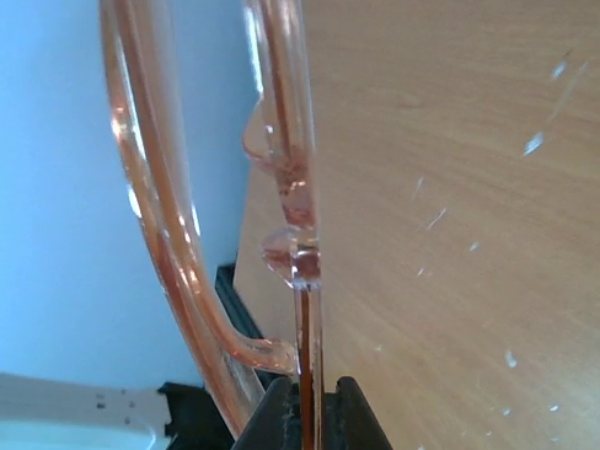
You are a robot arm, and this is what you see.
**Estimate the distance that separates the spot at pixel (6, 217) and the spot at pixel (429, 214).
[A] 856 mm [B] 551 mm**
[B]

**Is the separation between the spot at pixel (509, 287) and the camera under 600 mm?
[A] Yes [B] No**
[A]

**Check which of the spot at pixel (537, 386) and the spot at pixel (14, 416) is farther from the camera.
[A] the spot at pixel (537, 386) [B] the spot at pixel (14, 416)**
[B]

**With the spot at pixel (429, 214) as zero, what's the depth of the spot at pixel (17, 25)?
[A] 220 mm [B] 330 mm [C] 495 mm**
[A]

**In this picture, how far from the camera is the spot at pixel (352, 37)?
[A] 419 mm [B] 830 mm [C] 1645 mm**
[A]

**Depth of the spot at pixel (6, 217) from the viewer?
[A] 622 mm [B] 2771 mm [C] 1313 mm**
[A]

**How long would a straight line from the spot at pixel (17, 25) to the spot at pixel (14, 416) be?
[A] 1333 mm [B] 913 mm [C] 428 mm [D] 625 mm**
[C]

